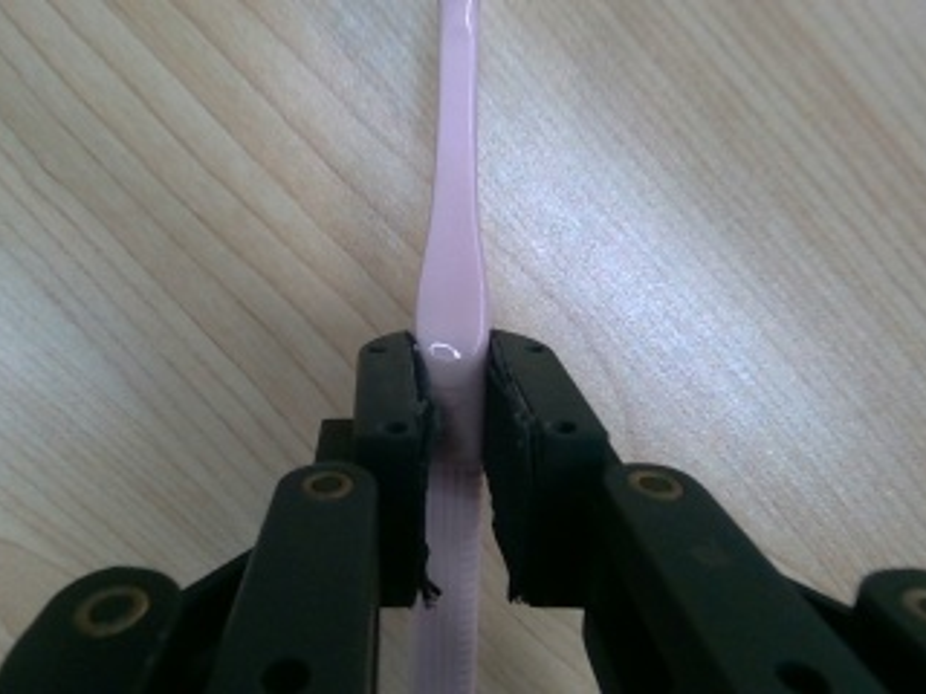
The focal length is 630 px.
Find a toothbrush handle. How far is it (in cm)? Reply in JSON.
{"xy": [452, 247], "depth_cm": 9.9}
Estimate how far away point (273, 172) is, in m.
0.137
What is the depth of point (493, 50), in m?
0.133
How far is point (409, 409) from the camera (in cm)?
8.0
